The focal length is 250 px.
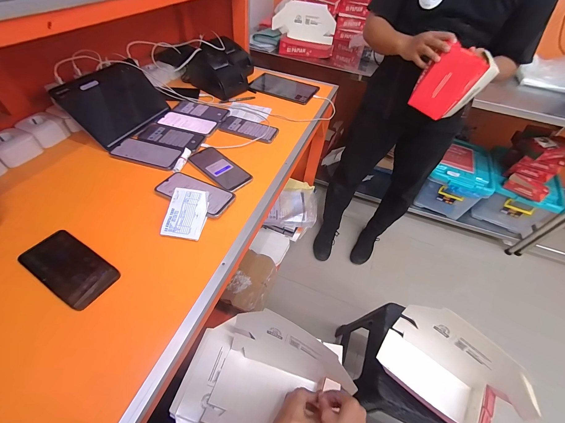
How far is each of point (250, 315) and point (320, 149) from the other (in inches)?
34.85

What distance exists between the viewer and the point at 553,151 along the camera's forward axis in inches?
48.84

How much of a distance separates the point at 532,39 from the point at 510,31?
0.310 feet

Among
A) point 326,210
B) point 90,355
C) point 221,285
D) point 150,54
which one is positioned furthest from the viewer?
point 326,210

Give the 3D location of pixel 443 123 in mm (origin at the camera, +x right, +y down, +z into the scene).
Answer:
(652, -356, 999)

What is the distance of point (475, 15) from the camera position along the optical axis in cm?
79.9

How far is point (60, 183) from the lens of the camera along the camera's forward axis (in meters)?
0.578

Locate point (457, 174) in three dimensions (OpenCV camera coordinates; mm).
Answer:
(998, -208, 1405)

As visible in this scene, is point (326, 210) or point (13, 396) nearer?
point (13, 396)

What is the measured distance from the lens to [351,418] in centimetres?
42.7

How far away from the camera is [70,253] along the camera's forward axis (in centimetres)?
43.4

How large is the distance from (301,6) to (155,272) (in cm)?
135.3

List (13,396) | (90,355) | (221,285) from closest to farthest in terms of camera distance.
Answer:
1. (221,285)
2. (13,396)
3. (90,355)

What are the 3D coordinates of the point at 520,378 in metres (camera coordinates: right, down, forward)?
(0.516, 0.362, 0.535)

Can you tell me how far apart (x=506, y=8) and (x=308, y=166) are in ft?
2.849

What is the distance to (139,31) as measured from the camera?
2.859ft

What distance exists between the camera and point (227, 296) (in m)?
0.942

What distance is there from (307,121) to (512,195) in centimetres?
130.9

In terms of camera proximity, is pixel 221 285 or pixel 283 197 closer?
pixel 221 285

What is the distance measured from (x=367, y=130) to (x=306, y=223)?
0.499 meters

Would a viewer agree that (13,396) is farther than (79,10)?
Yes

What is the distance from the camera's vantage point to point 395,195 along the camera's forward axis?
1.259m

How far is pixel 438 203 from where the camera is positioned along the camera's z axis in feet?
4.963
